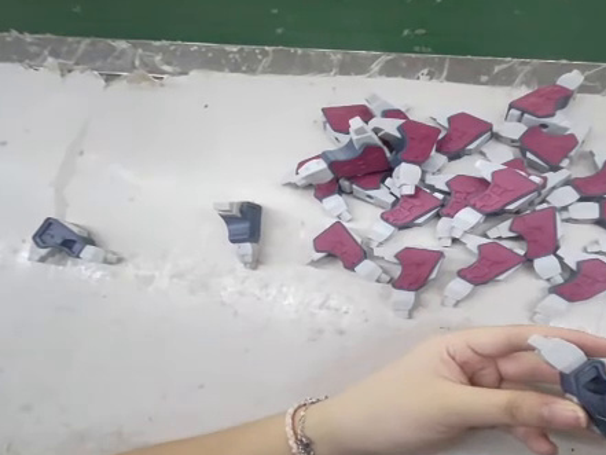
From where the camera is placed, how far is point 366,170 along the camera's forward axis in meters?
0.28

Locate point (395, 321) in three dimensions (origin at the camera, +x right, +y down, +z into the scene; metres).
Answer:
(0.058, 0.077, 0.257)

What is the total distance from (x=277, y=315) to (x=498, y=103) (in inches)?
9.29

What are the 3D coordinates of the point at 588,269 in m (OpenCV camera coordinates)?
(0.159, 0.028, 0.214)

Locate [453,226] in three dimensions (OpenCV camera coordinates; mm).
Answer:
(90, -2, 251)

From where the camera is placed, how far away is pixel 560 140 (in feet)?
0.81

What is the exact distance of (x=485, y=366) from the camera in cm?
18.8

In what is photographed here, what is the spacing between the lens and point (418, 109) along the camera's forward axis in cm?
30.8

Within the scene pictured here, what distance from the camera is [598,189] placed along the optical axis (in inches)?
9.03

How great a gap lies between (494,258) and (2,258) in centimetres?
36.8

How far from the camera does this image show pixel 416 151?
0.861 feet

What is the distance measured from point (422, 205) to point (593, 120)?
13.4 centimetres

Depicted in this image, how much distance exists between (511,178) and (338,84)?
6.61 inches

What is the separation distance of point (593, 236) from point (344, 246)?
151mm

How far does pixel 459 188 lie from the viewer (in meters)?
0.26

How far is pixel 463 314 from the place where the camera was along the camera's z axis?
24.6 cm

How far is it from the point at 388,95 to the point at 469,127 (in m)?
0.07

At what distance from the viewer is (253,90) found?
360 mm
